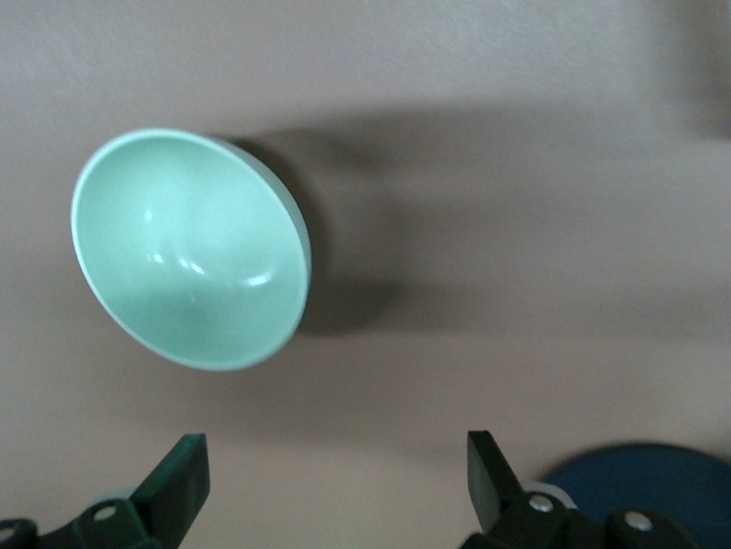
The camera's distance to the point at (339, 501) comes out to 375 mm.
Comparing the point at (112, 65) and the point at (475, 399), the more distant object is the point at (475, 399).
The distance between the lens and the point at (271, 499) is 390 mm.
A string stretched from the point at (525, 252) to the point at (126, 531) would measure 227 mm.
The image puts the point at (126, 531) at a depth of 96 mm.
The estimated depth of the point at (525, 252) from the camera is 256 mm.
